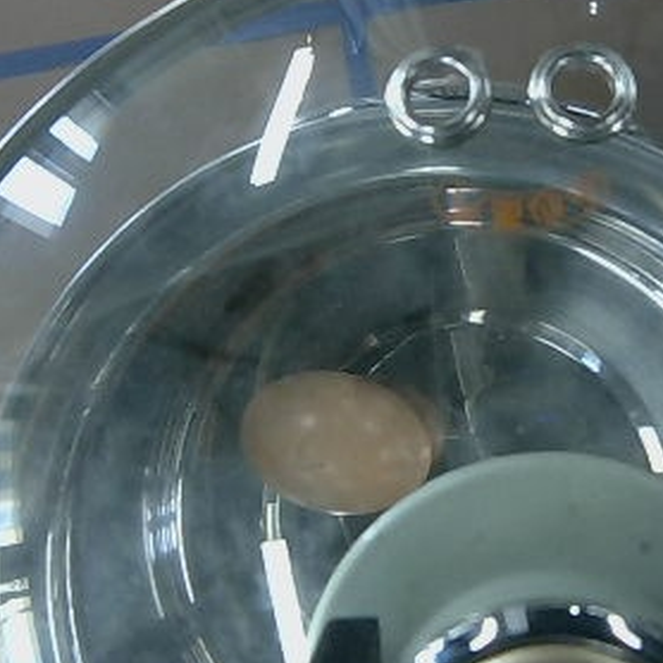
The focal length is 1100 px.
The egg — depth, in cm? A rough figure will do. Don't use digits. -> thirty centimetres
The egg less wide than 2 centimetres? (Y/N) -> N
